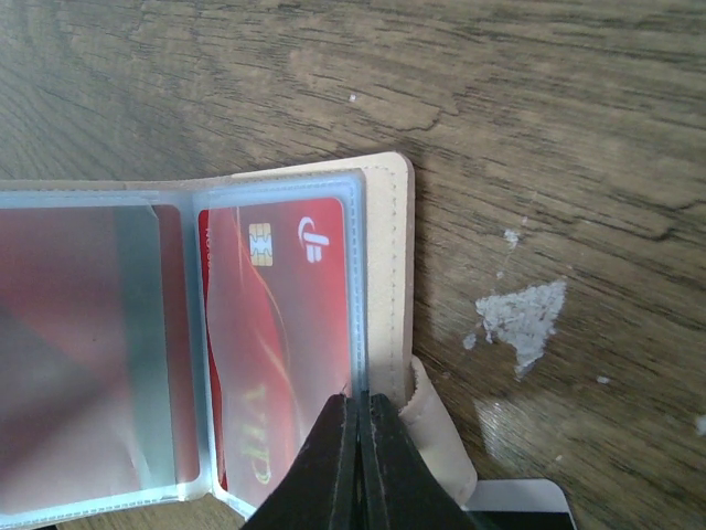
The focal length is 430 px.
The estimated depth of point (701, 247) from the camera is 6.3 centimeters.
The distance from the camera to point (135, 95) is 15.7 centimeters.
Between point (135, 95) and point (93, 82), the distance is 3.6 centimeters.
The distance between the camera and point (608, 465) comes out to 7.2 centimeters.
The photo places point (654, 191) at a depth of 6.5 centimeters.
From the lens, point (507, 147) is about 7.8 centimeters away.
